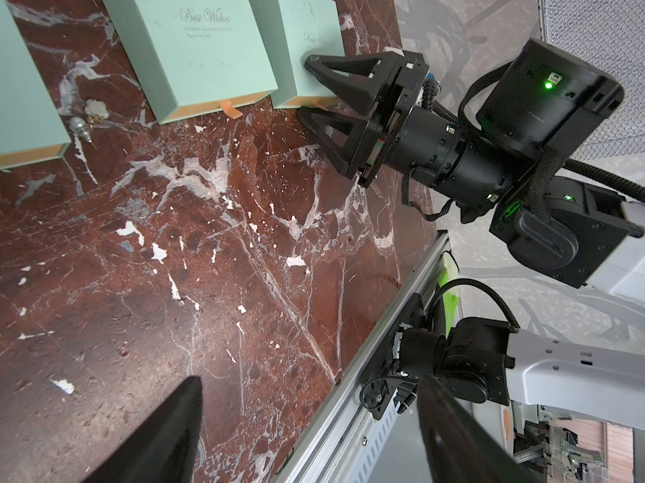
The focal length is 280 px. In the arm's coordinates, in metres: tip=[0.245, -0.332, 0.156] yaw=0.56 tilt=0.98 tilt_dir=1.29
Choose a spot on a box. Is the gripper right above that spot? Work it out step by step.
Box: pixel (186, 26)
Where the gripper would land: (151, 328)
Error right in the picture ≈ -0.005 m (measured parallel to the ground, though from here the point appears right of the landing spot)
Error up in the picture ≈ 0.180 m
Picture right, in the arm's axes = (cos(yaw), sin(yaw)) = (cos(0.56), sin(0.56)) = (0.847, 0.531)
Picture up, in the arm's axes = (-sin(yaw), cos(yaw)) = (-0.531, 0.847)
Move = error right × picture right + error up × picture up = -0.005 × (0.847, 0.531) + 0.180 × (-0.531, 0.847) = (-0.100, 0.150) m
Goal = tip + move = (0.245, -0.332) + (-0.100, 0.150) = (0.145, -0.182) m
Distance to move = √((-0.100)² + 0.150²) = 0.180 m
Lined up (within 0.02 m)? 0.180 ≥ 0.02, so no
